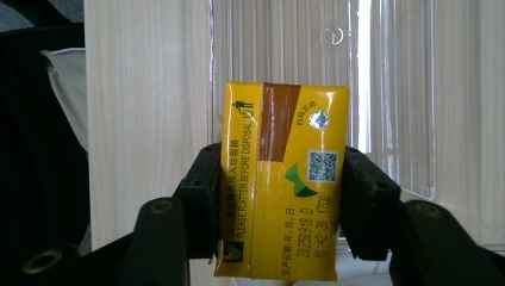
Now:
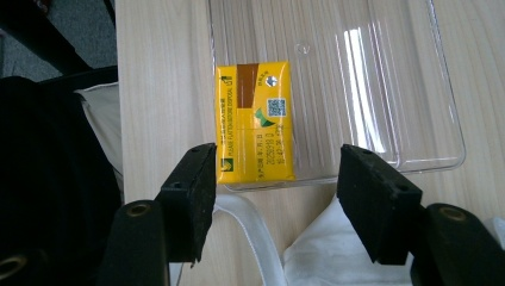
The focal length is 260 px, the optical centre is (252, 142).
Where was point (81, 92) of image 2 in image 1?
[48, 55]
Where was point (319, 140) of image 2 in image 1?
hidden
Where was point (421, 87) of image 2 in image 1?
[477, 104]
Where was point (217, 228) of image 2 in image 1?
hidden
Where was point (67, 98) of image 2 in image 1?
[27, 61]
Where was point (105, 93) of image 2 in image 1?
[76, 60]
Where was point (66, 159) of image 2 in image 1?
[23, 142]
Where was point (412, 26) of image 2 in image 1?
[481, 21]
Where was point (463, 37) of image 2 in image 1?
out of view
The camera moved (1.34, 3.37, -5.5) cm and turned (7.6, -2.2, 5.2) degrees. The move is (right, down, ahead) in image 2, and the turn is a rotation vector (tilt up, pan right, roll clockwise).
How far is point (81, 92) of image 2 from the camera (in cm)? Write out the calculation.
Same point in image 1: (48, 55)
Lens distortion: small
Corrected for the turn = (48, 55) rotated by (-7.6, 2.2, -5.2) degrees = (64, 111)
Parallax in y = 111 − 92 = 19 px
Pixels from centre = 111 − 142 = -31 px
Depth = (focal length × move down − pixels from centre × move ahead) ÷ parallax = (260 × 3.37 − (-31) × (-5.5)) ÷ 19 = (876.2 − 170.5) ÷ 19 = 705.7 ÷ 19 = 37.1 cm
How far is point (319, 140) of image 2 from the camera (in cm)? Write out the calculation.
Same point in image 1: hidden, so can't triangulate
Depth ≈ 24.3 cm
